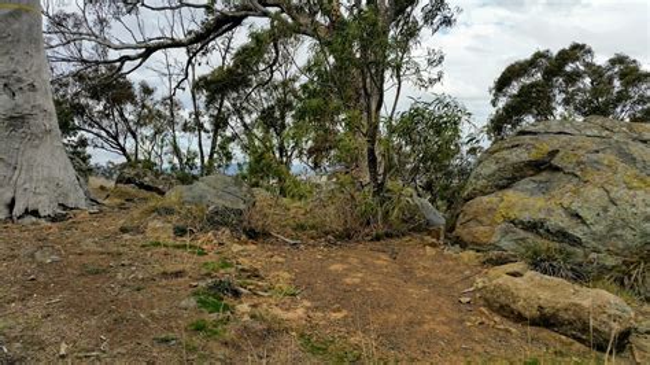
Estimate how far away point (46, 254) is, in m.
4.699
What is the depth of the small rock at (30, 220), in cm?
609.4
